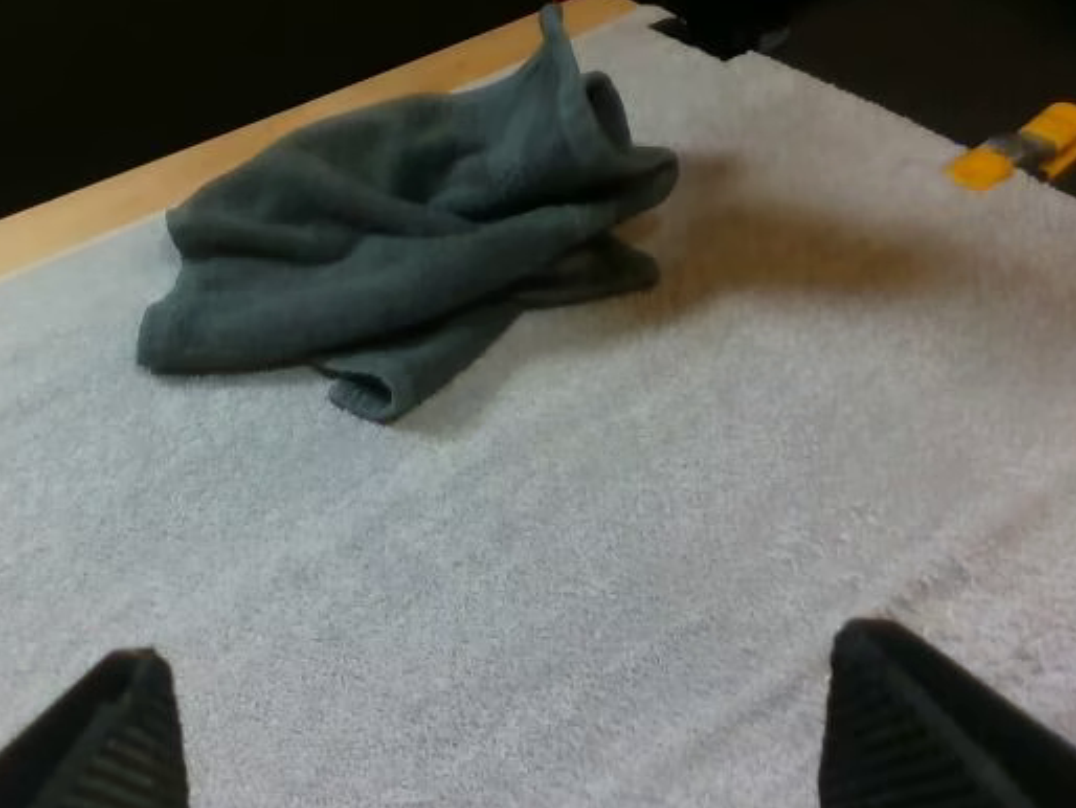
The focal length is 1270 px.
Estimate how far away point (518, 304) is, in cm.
64.1
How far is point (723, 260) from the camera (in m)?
0.667
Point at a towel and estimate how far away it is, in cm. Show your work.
Location: (419, 235)
Endpoints: (152, 373), (629, 128)
Span in pixels = sqrt((629 - 152)**2 + (373 - 128)**2) = 536 px
True span ~ 28.7 cm
Depth = focal length * true span / span in pixels = 1270 * 28.7 / 536 = 68.0 cm
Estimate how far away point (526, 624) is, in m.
0.496
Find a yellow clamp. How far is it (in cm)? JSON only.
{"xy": [1020, 145], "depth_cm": 73.0}
